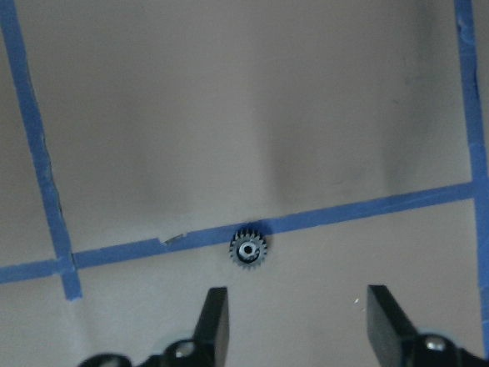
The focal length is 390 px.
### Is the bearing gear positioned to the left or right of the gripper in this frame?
Left.

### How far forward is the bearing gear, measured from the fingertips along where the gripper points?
2.5 inches.

